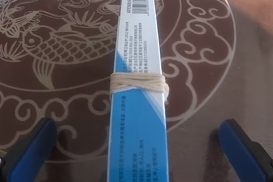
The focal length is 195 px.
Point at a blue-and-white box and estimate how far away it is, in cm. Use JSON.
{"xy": [138, 100], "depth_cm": 8.9}
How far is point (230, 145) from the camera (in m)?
0.091
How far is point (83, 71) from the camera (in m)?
0.139
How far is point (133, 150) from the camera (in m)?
0.074
